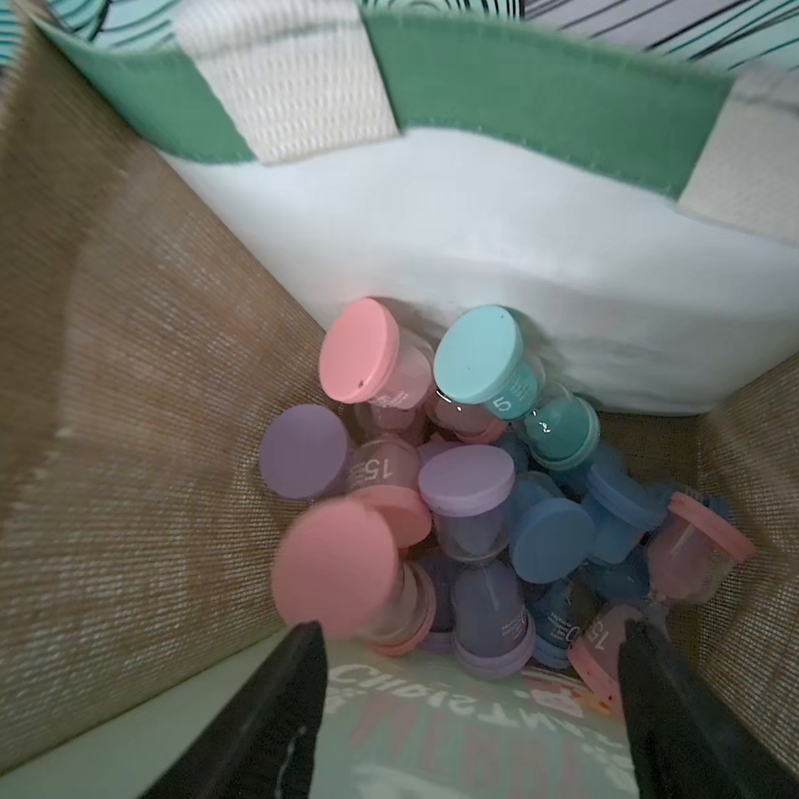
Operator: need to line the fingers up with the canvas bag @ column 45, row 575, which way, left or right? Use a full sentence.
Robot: With respect to the fingers, the canvas bag @ column 45, row 575 is located on the left.
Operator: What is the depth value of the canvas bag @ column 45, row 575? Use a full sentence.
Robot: From where the picture was taken, the canvas bag @ column 45, row 575 is about 114 millimetres away.
